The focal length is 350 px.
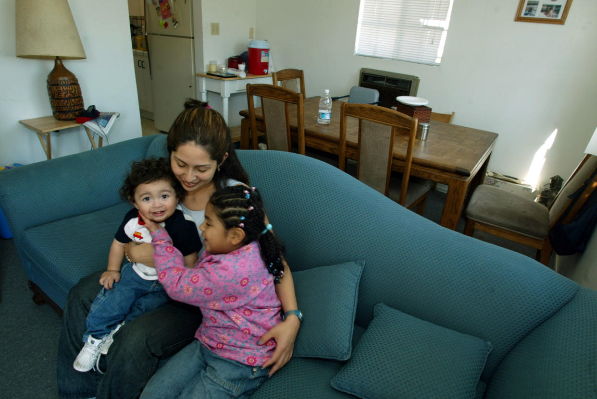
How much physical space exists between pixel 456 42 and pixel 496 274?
257 centimetres

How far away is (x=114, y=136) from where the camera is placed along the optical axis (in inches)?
122

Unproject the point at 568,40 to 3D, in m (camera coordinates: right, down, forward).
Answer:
(2.00, -1.18, 2.61)

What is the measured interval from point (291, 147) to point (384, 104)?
1.52 m

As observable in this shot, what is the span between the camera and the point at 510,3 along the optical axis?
273cm

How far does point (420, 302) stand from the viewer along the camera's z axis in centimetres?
118

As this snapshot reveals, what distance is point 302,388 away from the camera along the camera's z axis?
1.02 meters

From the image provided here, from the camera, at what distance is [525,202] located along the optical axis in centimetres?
218

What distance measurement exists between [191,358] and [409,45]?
3229mm

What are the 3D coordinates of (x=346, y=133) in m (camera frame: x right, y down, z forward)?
(0.32, -0.43, 2.31)

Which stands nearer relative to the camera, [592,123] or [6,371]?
[6,371]

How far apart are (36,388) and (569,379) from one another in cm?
174

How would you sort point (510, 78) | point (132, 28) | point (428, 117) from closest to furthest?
point (428, 117), point (510, 78), point (132, 28)

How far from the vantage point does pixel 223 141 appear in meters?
1.22

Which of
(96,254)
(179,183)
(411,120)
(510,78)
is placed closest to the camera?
(179,183)

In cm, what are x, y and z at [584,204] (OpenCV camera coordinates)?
(146, 3, 179)

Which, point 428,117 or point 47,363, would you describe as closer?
point 47,363

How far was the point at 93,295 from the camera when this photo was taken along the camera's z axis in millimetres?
1238

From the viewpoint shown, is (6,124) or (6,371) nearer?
(6,371)

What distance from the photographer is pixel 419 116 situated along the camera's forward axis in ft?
7.72

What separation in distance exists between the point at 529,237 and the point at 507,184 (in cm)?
118

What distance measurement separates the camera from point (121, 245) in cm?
127

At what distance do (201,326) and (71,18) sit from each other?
90.1 inches
